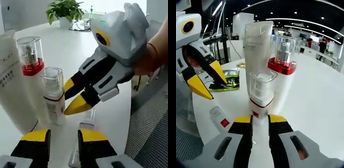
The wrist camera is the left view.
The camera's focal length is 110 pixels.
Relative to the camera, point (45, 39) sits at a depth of 70.7cm.
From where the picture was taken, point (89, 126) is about 19.1cm away.
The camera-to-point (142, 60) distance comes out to 17.4cm.
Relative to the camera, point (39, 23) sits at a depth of 237.5cm.
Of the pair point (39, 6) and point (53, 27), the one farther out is point (39, 6).
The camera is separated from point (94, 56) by 20.3cm.
